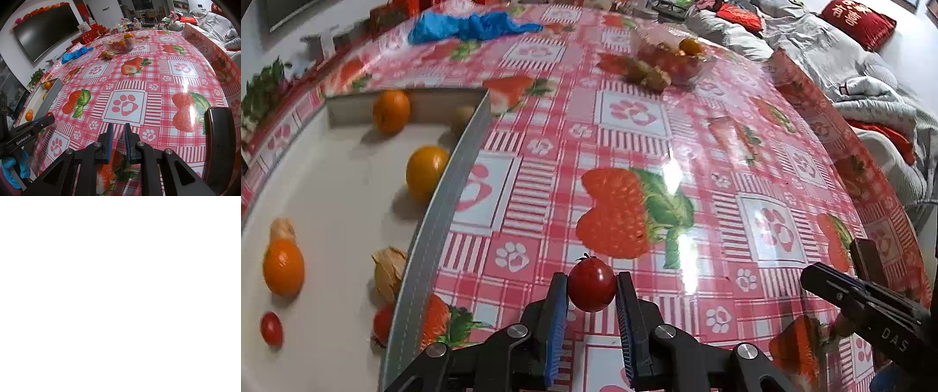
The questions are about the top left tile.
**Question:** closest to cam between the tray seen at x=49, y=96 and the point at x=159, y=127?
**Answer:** The point at x=159, y=127.

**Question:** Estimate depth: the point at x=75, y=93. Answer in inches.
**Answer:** 9.4 in.

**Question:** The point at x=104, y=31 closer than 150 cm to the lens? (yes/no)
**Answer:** No.

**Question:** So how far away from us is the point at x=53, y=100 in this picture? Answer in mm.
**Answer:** 262 mm.

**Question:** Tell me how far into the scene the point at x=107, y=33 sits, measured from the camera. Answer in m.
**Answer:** 2.103 m.

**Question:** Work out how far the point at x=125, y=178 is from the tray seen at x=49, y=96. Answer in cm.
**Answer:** 30.4 cm.

